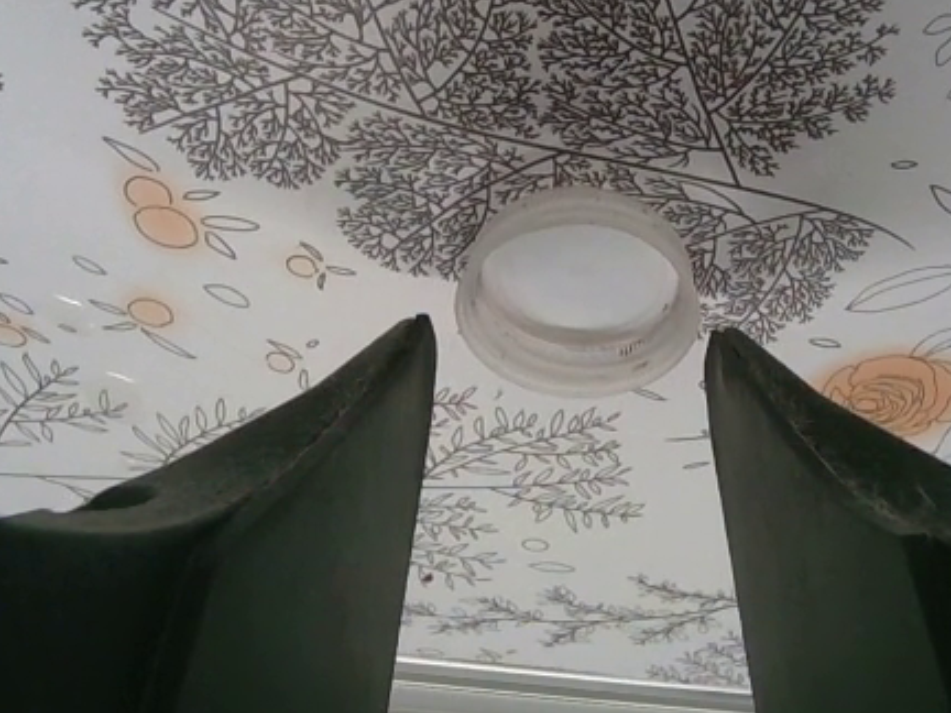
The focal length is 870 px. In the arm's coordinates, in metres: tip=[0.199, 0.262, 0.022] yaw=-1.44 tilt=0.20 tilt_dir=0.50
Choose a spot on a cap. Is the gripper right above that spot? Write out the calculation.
Cap: at (575, 291)
Spot straight below the gripper: (574, 290)
Gap right in the picture ≈ 0.000 m
Gap up in the picture ≈ -0.001 m
Picture right, in the arm's axes = (cos(yaw), sin(yaw)) = (cos(-1.44), sin(-1.44)) = (0.130, -0.991)
Picture up, in the arm's axes = (-sin(yaw), cos(yaw)) = (0.991, 0.130)
Move = gap right × picture right + gap up × picture up = 0.000 × (0.130, -0.991) + (-0.001) × (0.991, 0.130) = (-0.001, 0.000) m
Goal = tip + move = (0.199, 0.262) + (-0.001, 0.000) = (0.198, 0.262) m
Distance to move = √((-0.001)² + 0.000²) = 0.001 m
Lined up (within 0.02 m)? 0.001 < 0.02, so yes
